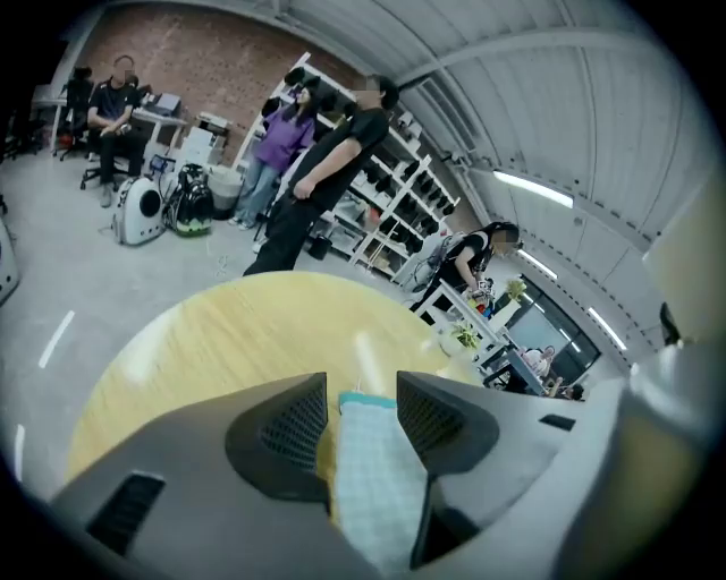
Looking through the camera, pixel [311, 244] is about 2.26m away.
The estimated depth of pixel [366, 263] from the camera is 2.76m.
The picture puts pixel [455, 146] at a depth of 2.07m.
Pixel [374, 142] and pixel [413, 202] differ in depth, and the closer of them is pixel [374, 142].
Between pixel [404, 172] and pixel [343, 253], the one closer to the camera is pixel [404, 172].
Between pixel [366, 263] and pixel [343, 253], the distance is 0.45m.
